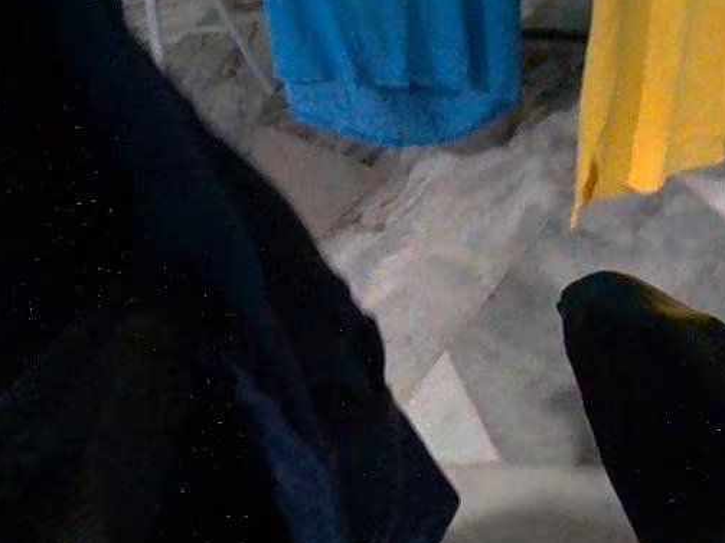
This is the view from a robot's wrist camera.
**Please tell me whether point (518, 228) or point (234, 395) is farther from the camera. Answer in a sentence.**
Point (518, 228) is the farther one.

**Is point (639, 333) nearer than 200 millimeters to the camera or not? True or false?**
True

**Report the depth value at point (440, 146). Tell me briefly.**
Around 1059 millimeters.

